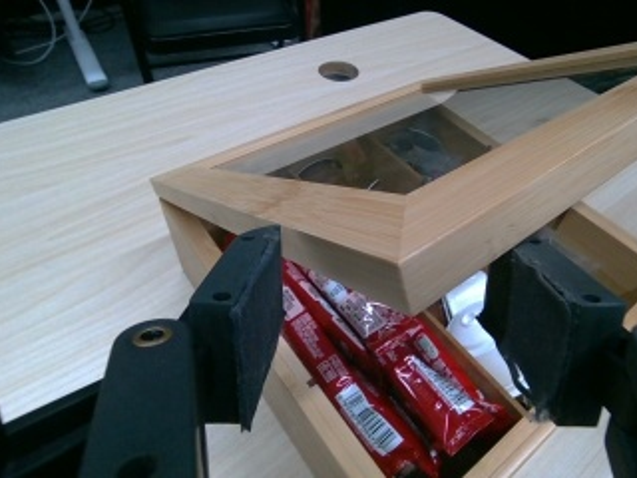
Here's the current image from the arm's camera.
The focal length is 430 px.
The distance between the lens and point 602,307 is 0.064 m.
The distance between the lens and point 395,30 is 0.606 m.
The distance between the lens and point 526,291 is 0.079 m.
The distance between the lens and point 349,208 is 0.115 m.
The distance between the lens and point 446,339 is 0.209 m.
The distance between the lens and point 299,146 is 0.286 m.
